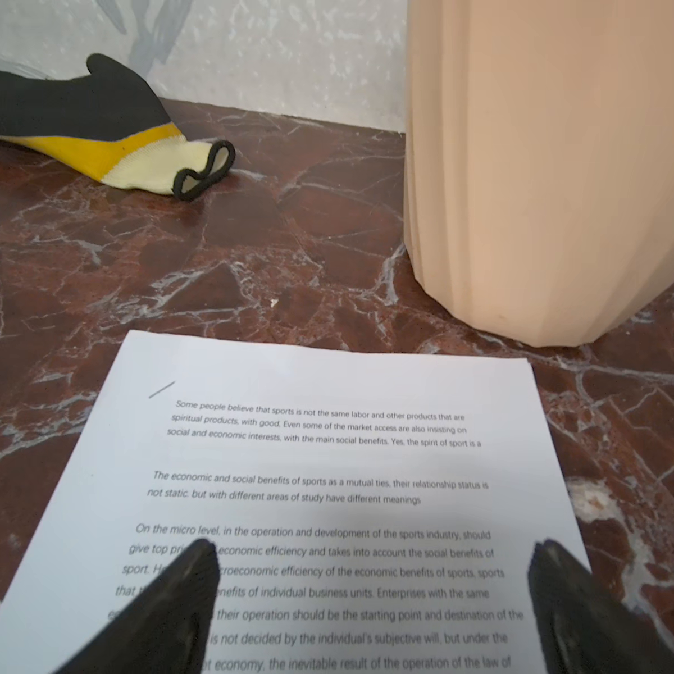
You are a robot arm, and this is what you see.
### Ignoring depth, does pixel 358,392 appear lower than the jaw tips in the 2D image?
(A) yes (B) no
B

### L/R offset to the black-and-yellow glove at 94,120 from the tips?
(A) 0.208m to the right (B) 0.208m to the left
B

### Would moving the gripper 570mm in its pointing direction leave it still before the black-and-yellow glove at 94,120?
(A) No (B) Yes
A

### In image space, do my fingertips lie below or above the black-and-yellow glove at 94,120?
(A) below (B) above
A

